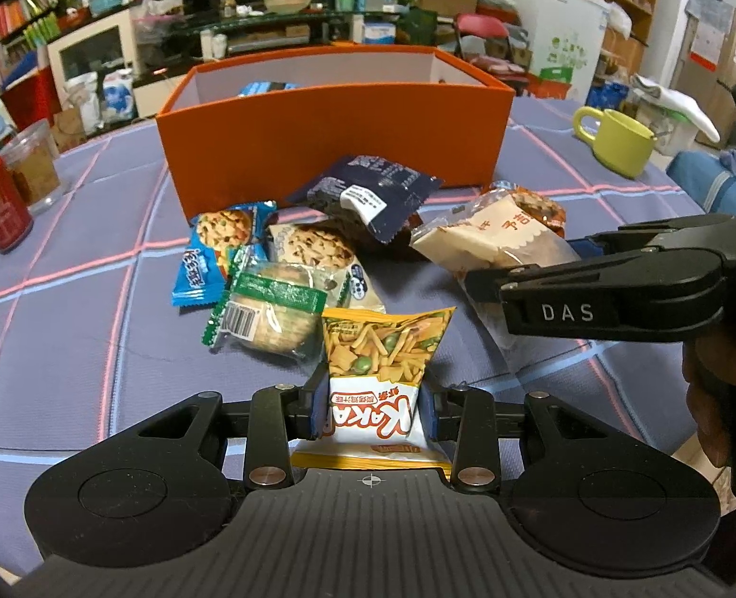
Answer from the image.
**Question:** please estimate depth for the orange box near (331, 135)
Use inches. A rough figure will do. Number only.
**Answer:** 9

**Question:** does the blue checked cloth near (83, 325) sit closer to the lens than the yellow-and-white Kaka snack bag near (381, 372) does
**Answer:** nope

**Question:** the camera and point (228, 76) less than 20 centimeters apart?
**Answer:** nope

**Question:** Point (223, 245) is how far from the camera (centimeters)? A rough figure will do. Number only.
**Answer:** 22

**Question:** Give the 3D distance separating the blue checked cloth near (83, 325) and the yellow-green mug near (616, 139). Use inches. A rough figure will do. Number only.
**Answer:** 24

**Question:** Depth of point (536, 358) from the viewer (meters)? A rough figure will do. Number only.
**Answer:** 0.20

